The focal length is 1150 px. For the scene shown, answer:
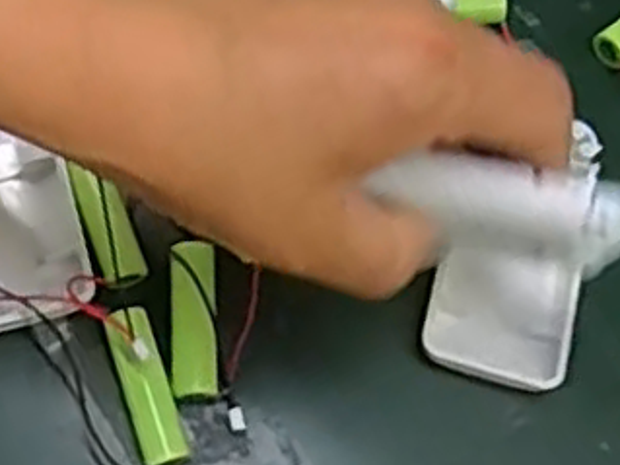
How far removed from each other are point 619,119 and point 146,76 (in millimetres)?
216

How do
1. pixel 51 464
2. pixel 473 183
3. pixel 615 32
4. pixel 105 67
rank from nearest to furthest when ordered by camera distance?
pixel 105 67, pixel 473 183, pixel 51 464, pixel 615 32

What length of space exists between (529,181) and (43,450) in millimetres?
171

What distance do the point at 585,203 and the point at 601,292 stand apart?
9.3 centimetres

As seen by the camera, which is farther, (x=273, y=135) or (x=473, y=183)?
(x=473, y=183)

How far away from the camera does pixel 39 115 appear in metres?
0.260

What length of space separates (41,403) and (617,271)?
19.4 centimetres

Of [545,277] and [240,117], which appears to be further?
[545,277]

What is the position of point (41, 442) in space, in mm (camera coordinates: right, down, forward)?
(-84, 66, 360)

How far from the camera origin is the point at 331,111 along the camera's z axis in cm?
26.4

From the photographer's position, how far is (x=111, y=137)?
0.857 ft

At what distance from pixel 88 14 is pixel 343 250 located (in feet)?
0.273

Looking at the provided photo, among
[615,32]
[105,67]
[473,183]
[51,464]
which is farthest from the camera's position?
[615,32]

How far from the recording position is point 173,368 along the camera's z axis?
359 millimetres

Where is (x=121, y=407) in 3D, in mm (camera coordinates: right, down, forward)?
(-59, 55, 361)

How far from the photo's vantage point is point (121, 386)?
1.186ft

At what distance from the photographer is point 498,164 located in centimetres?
30.4

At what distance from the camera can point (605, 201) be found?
1.015ft

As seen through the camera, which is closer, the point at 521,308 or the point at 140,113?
the point at 140,113

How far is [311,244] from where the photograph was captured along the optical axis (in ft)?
0.920

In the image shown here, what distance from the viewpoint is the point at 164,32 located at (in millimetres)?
262

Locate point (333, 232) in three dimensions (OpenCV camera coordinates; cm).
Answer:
(0.6, 0.0, 28.0)

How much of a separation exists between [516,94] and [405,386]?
125 mm
